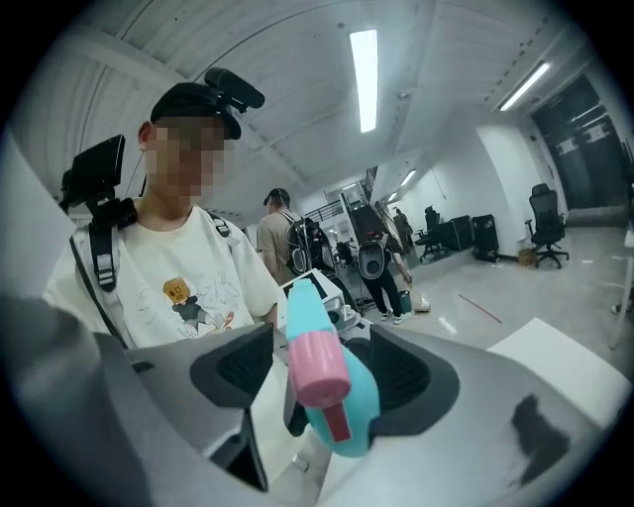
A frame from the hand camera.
The estimated depth of the spot at pixel column 453, row 183 from the camera is 2.63m.
Looking through the camera, the spot at pixel column 434, row 258 is about 3.01m away.
The spot at pixel column 359, row 329 appears at a camera distance of 0.18m.
Measured from the camera, the closer of the spot at pixel column 202, row 248 and the spot at pixel column 455, row 231 is the spot at pixel column 202, row 248.
Depth comparison of the spot at pixel column 328, row 307 and the spot at pixel column 405, row 162: the farther is the spot at pixel column 405, row 162.
The estimated distance from the spot at pixel column 359, row 329 to the spot at pixel column 405, row 162 is 5.05m.
